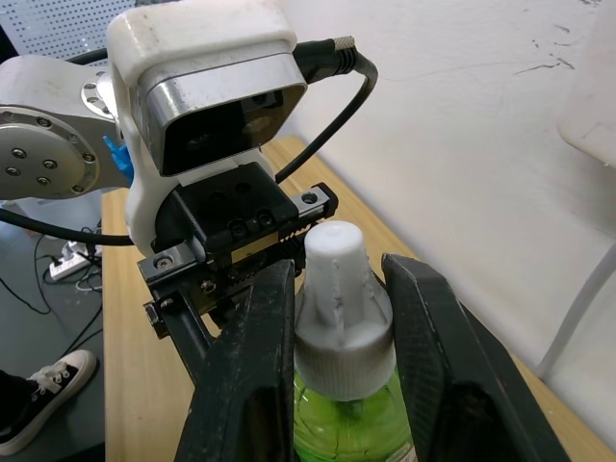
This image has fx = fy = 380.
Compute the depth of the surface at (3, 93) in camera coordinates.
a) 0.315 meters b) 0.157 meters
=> b
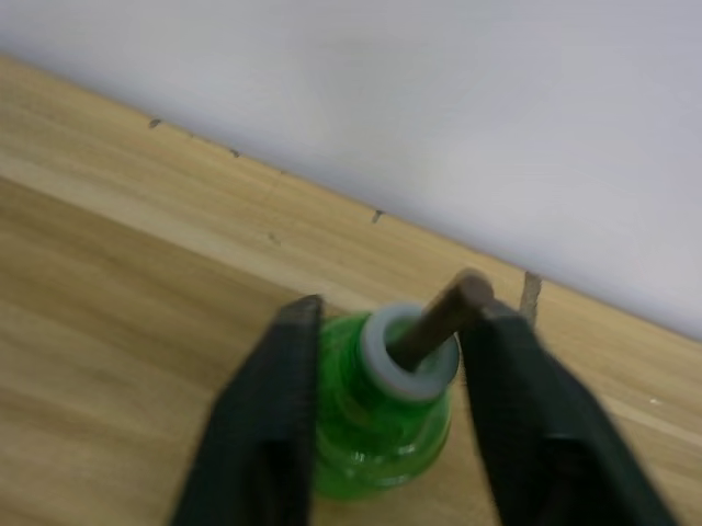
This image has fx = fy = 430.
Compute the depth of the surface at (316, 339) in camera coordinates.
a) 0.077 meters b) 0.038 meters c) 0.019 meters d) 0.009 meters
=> a
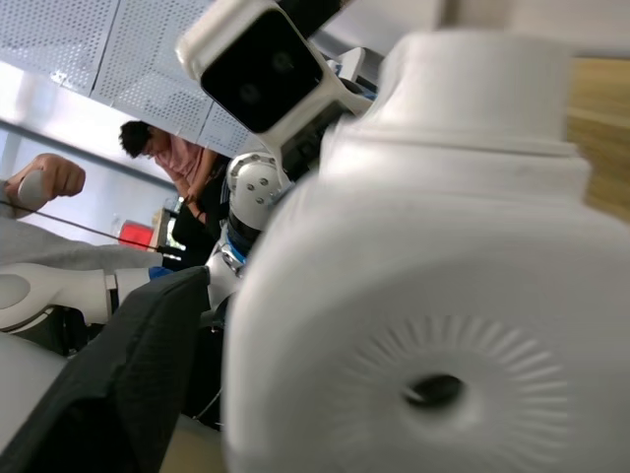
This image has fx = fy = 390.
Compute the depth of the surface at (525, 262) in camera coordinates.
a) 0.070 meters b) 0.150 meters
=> a
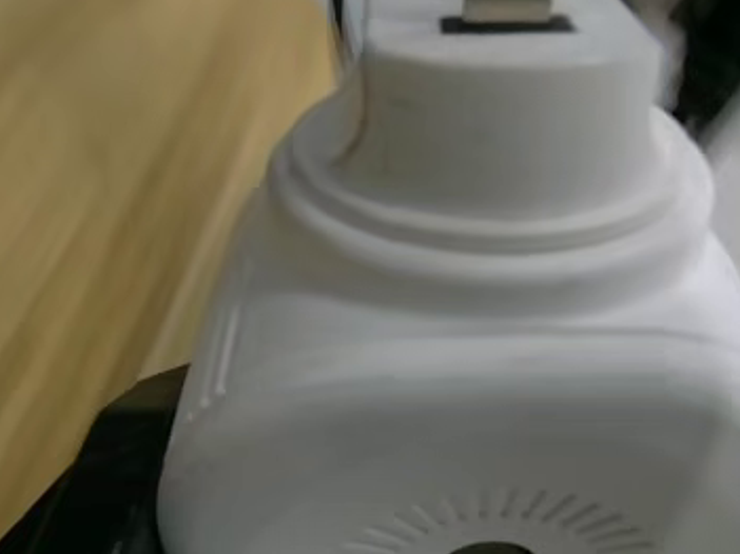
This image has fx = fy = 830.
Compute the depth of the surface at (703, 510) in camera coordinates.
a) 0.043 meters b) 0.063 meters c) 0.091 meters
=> b
